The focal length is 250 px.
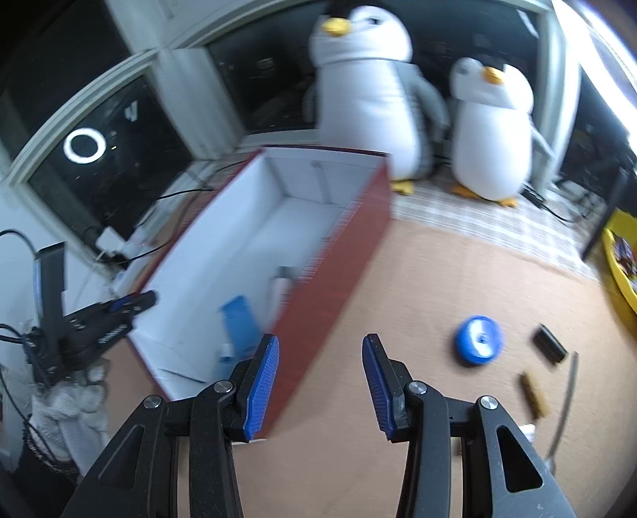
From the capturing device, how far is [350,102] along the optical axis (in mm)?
253

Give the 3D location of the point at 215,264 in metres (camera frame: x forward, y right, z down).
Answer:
(0.322, -0.146, -0.017)

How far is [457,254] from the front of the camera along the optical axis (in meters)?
0.264

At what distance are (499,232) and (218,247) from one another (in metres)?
0.387

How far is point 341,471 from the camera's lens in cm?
17.8

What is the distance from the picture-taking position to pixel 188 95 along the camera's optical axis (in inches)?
15.88

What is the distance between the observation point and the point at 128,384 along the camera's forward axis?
0.280 meters

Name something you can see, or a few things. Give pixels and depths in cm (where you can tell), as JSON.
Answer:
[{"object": "box", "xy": [339, 255], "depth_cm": 20.4}, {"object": "blue round lid", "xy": [478, 339], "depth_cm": 19.7}, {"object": "black block", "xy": [550, 349]}, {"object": "spoon", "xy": [565, 403]}, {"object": "brown clip", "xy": [532, 395]}]

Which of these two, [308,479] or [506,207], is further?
[506,207]

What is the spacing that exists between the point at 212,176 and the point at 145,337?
0.428 metres

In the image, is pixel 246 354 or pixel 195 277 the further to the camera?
pixel 195 277

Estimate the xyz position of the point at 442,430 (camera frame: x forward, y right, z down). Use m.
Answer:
(0.053, 0.035, 0.044)

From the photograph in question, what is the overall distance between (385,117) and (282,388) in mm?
323

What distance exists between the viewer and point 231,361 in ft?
0.835

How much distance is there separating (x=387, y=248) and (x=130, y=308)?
303mm

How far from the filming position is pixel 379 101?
0.783 ft

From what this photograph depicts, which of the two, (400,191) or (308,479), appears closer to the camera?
(308,479)

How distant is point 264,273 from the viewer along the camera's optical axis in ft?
1.043
